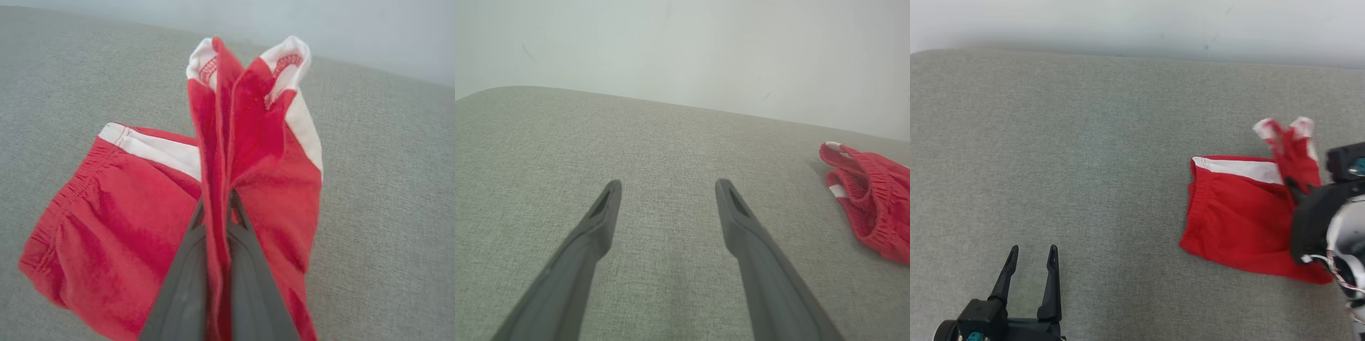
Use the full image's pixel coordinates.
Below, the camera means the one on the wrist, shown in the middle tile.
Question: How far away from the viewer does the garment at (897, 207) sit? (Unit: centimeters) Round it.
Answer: 20 centimeters

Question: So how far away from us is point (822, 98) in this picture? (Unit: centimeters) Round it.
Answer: 61 centimeters

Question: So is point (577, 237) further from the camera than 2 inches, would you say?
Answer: Yes

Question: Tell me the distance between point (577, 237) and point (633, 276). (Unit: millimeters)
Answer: 98 millimeters

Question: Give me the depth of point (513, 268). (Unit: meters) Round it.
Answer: 0.14 meters

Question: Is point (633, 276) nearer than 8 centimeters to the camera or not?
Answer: No

